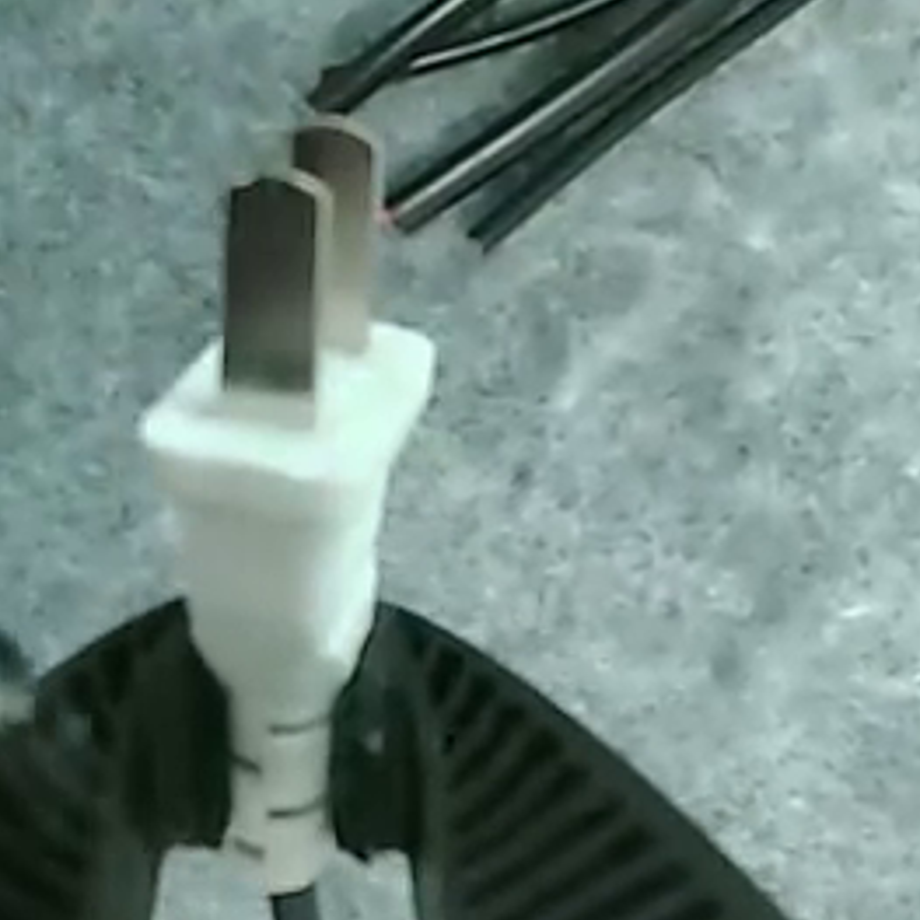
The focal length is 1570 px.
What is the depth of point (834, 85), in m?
0.189
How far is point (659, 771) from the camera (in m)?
0.177
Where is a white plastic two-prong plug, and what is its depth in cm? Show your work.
Pixel: (281, 435)
Edge pixels: (156, 474), (379, 522)
Apparent size = √((379 − 156)² + (522 − 474)²) = 228 px
Physical size ≈ 1.3 cm
Distance from the camera = focal length × physical size ÷ apparent size = 1570 × 1.3 ÷ 228 = 9.0 cm
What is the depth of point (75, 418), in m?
0.175
